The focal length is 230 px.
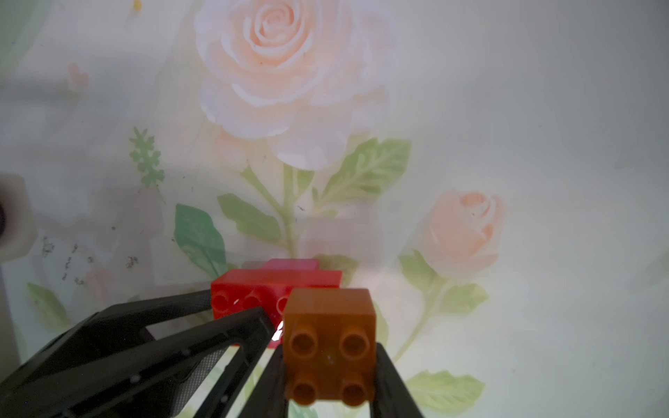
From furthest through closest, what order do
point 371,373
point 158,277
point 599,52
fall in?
point 158,277 → point 599,52 → point 371,373

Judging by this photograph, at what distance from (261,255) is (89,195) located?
0.131m

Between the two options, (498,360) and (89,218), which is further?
(89,218)

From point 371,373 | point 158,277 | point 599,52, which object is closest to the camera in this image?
point 371,373

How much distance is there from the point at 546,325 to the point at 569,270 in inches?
1.27

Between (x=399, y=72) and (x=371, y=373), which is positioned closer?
(x=371, y=373)

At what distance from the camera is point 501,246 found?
0.134 metres

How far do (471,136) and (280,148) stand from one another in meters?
0.109

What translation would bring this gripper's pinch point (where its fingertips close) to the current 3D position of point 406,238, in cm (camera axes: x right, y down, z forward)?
(4.6, -3.9, 4.5)

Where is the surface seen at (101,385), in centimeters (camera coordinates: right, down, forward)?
(-7.3, 5.0, 7.5)

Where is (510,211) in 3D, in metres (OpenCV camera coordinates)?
(0.102, -0.003, 0.131)

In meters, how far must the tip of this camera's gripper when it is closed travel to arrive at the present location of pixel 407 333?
0.074

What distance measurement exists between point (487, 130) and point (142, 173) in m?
0.214

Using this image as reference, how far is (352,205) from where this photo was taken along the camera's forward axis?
14.2 cm

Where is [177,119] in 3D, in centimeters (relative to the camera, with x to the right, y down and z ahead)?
(-9.6, -5.9, 14.9)

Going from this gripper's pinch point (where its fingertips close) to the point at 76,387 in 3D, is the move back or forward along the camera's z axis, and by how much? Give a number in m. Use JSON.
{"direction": "back", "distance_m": 0.022}

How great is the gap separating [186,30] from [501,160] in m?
0.197

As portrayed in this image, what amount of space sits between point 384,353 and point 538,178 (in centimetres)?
12.2

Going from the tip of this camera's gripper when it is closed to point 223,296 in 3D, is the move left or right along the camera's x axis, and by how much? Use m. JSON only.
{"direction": "left", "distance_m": 0.053}

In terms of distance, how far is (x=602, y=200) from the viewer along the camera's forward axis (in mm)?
125

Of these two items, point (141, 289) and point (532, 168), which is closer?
point (532, 168)

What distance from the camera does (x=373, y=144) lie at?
13.6 cm

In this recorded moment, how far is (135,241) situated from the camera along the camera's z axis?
0.538 ft

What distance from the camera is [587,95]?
12.0cm

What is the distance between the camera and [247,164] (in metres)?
0.147

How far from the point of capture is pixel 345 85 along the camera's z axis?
13.4 centimetres

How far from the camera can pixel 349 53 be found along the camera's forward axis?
131 mm
